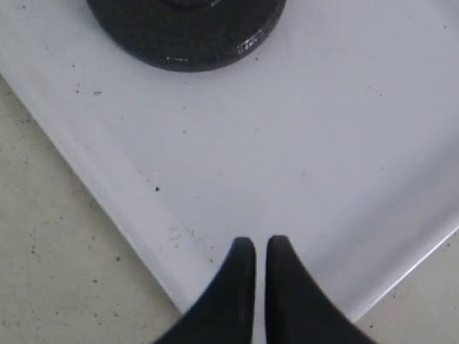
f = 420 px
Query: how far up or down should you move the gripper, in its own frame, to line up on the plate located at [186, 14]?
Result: up by 64 millimeters
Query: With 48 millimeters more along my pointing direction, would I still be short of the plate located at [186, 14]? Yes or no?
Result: yes
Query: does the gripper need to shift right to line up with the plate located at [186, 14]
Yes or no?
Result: no
